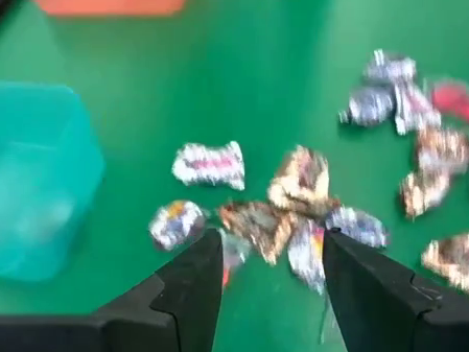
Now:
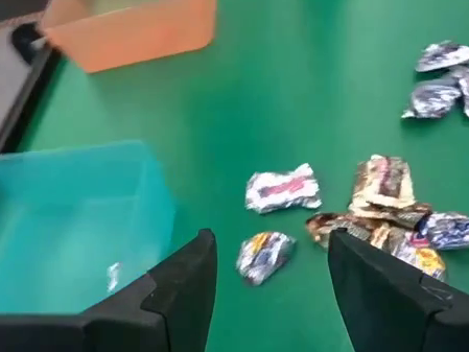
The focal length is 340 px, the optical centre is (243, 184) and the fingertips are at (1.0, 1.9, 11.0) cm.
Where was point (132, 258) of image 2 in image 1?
[44, 210]
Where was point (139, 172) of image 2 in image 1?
[66, 122]
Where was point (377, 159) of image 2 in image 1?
[301, 150]
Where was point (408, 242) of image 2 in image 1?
[309, 230]
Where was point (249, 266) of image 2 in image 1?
[161, 232]
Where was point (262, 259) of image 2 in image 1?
[175, 226]
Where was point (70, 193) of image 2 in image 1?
out of view
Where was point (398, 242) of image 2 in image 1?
[300, 229]
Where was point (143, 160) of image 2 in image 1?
[73, 110]
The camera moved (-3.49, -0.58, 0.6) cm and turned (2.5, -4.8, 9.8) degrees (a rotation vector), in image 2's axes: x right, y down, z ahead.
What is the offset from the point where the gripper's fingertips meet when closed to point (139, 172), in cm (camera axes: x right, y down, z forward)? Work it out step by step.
In image 1: (66, 122)
Lens distortion: small
Corrected for the turn = (66, 122) rotated by (-2.5, 4.8, -9.8) degrees = (95, 166)
Parallax in x = 95 - 139 = -44 px
Pixels from centre = 95 - 243 = -148 px
Depth = (focal length * move right - pixels from centre * move ahead) / parallax = (340 * (-3.49) - (-148) * 0.6) / (-44) = (-1186.6 - (-88.8)) / (-44) = -1097.8 / (-44) = 24.9 cm
Right of the camera = (x - centre x) * depth / focal length = (139 - 243) * 24.9 / 340 = -7.6 cm
Down from the camera = (y - centre y) * depth / focal length = (172 - 184) * 24.9 / 340 = -0.9 cm
Offset = (right, down, depth) - fingertips = (-7.6, -0.9, 24.9) - (1.0, 1.9, 11.0) = (-8.6, -2.8, 13.9) cm
Between the fingers? no
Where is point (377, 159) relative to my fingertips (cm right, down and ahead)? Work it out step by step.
In image 1: (301, 150)
Lens distortion: small
Corrected for the turn = (301, 150) rotated by (-2.5, 4.8, -9.8) degrees = (325, 152)
Parallax in x = 325 - 377 = -52 px
Pixels from centre = 325 - 243 = 82 px
Depth = (focal length * move right - pixels from centre * move ahead) / parallax = (340 * (-3.49) - 82 * 0.6) / (-52) = (-1186.6 - 49.2) / (-52) = -1235.8 / (-52) = 23.8 cm
Right of the camera = (x - centre x) * depth / focal length = (377 - 243) * 23.8 / 340 = 9.4 cm
Down from the camera = (y - centre y) * depth / focal length = (159 - 184) * 23.8 / 340 = -1.8 cm
Offset = (right, down, depth) - fingertips = (9.4, -1.8, 23.8) - (1.0, 1.9, 11.0) = (8.4, -3.7, 12.8) cm
Between the fingers? no
